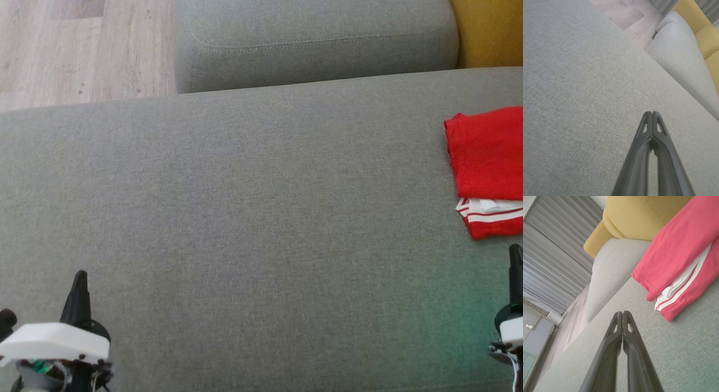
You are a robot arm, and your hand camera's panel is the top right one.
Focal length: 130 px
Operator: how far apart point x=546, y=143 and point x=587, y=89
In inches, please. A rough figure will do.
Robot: 3 inches
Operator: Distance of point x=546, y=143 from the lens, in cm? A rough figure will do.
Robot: That's 14 centimetres.
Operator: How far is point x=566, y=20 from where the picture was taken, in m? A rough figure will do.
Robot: 0.26 metres, roughly.
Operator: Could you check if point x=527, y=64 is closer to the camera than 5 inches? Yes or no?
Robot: No.
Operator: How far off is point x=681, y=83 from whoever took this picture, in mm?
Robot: About 611 millimetres from the camera.
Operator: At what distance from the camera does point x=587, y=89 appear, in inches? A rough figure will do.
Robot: Somewhere near 8 inches.
